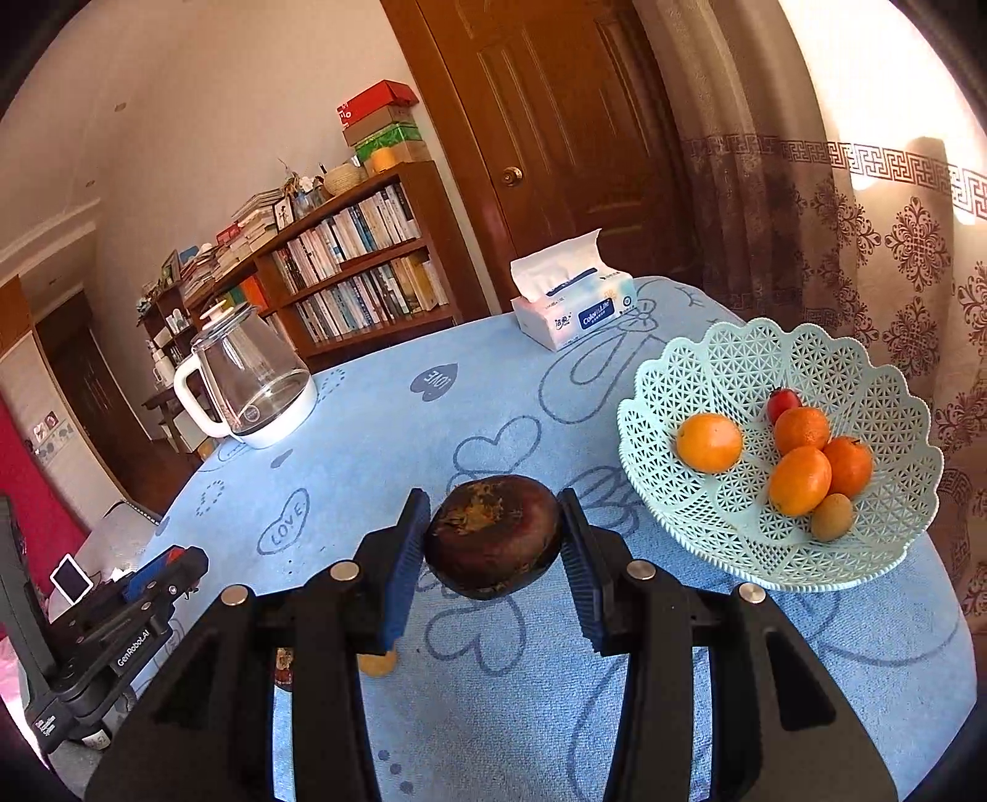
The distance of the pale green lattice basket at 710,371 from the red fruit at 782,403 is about six centimetres.
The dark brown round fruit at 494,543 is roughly four centimetres across.
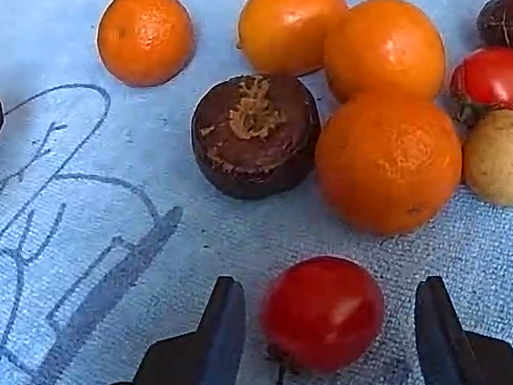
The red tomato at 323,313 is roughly three centimetres across.
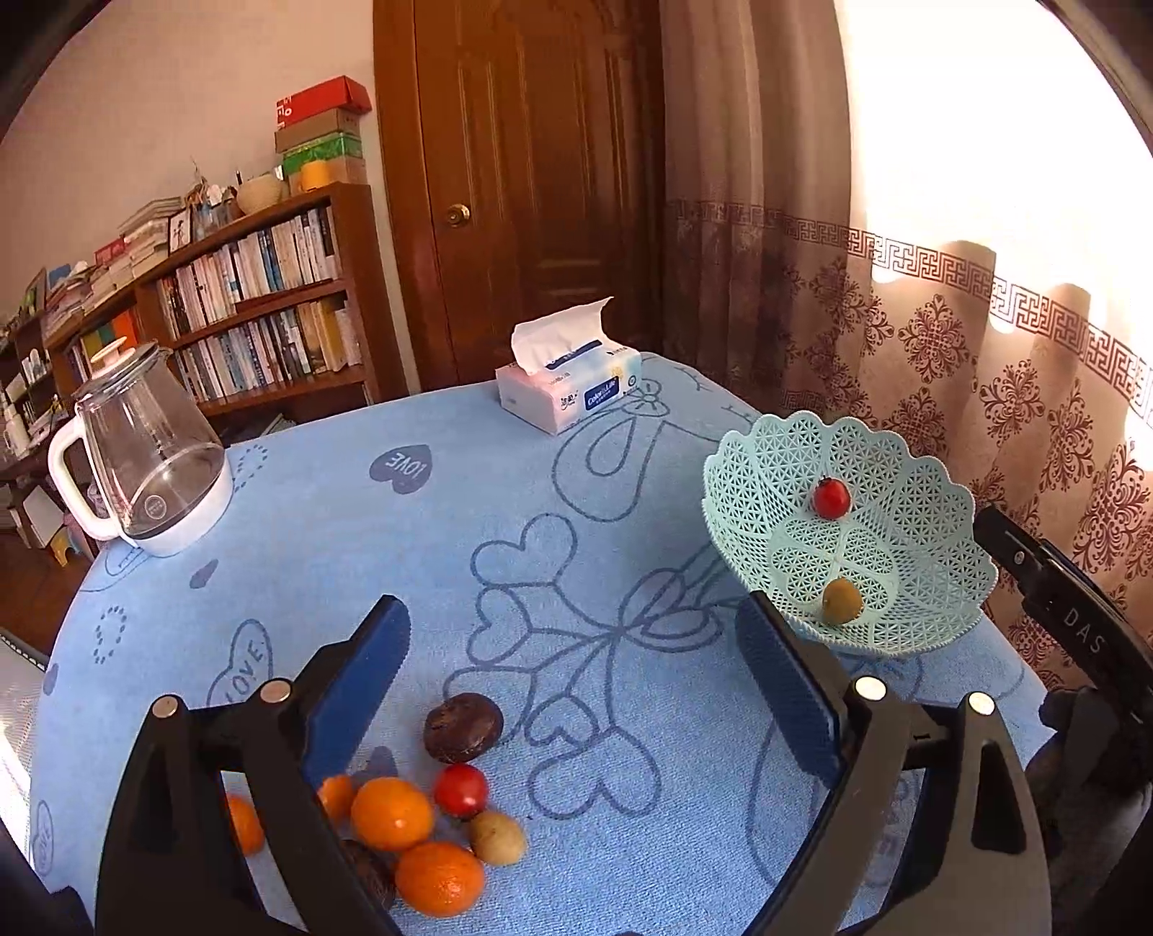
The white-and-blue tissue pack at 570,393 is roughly thirteen centimetres across.
